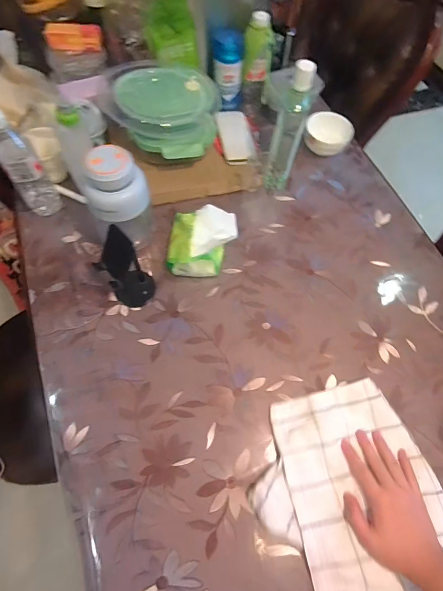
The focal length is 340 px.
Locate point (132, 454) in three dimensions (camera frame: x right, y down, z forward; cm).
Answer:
(-14.4, 25.7, 54.8)

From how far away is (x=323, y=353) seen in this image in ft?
2.079

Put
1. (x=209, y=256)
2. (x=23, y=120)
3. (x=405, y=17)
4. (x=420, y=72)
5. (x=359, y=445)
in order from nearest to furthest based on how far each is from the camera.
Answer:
1. (x=359, y=445)
2. (x=209, y=256)
3. (x=23, y=120)
4. (x=420, y=72)
5. (x=405, y=17)

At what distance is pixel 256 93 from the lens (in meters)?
0.863

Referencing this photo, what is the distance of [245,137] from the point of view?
0.842 metres

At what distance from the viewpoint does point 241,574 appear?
0.490 m

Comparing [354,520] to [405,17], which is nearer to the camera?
[354,520]

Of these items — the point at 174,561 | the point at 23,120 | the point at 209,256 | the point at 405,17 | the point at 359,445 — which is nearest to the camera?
the point at 174,561

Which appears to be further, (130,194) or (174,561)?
(130,194)

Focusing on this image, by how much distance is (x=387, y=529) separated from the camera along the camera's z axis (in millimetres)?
466

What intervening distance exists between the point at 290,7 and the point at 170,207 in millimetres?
1015

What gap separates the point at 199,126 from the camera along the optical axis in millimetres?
717

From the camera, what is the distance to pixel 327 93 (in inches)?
42.11

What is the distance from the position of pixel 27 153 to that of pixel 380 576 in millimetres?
876

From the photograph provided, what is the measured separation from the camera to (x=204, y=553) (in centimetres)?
49.9

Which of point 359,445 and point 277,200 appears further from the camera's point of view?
point 277,200

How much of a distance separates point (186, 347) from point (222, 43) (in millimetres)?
693

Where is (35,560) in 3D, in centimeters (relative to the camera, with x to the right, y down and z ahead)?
(-74.0, 105.8, 134.8)

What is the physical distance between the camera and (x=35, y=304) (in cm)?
65.3

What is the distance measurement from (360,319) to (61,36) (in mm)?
893

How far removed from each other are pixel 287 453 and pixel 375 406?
6.89 inches

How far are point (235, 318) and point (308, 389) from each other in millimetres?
188

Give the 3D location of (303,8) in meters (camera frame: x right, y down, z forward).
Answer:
(0.296, -1.035, 1.218)
